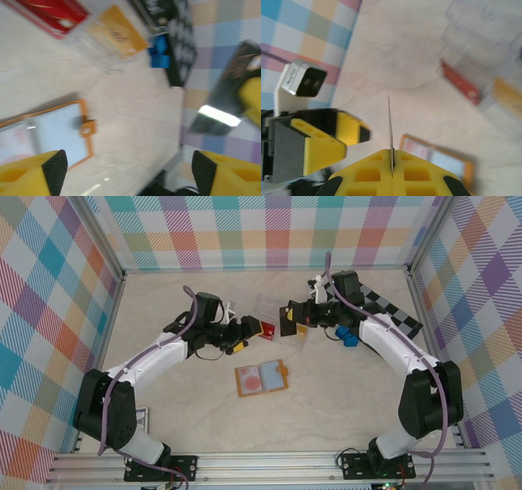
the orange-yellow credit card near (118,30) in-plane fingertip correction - 1 centimetre left, 6 centimetres up.
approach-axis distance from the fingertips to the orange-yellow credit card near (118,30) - 18 centimetres.
